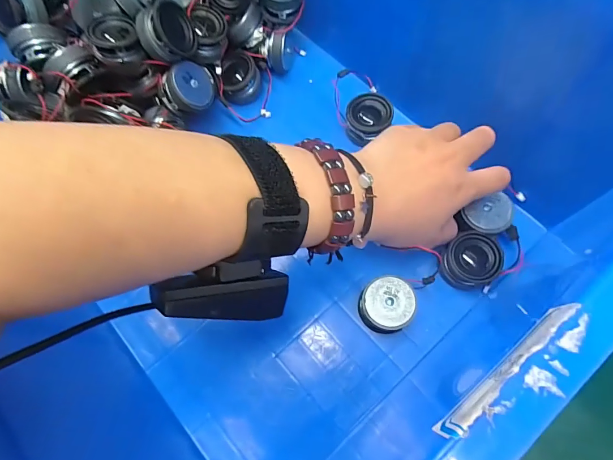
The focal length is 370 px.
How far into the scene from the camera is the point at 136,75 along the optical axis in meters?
0.31

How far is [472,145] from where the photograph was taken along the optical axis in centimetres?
25.8

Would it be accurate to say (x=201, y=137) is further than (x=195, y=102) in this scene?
No

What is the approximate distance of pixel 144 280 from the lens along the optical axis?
14.8 cm

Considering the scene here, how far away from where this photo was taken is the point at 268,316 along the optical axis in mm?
213

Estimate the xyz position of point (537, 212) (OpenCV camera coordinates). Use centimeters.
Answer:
(18.4, -1.3, 29.9)

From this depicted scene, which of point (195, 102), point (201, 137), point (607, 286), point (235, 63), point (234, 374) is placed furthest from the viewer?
point (235, 63)

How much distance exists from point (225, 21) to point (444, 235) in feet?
0.83

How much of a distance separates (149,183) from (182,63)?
0.21 m

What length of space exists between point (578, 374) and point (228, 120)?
330mm

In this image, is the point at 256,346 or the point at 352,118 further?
the point at 352,118

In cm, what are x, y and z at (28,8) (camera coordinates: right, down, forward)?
(-20.7, -16.4, 28.9)

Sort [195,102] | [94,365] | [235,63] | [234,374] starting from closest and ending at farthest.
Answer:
[94,365] → [234,374] → [195,102] → [235,63]

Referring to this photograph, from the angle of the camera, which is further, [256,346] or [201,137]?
[256,346]

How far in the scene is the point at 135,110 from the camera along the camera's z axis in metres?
0.31

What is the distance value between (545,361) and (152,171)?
15.1 cm

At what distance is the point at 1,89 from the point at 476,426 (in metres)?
0.39

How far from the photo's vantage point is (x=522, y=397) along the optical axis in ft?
0.37

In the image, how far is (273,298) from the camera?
0.693ft

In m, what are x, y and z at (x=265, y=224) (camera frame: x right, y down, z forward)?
(-0.018, -0.002, 0.166)

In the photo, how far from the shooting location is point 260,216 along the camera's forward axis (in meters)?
0.16

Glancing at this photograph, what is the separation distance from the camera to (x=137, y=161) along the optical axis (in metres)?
0.14

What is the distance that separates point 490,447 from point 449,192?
0.535 ft
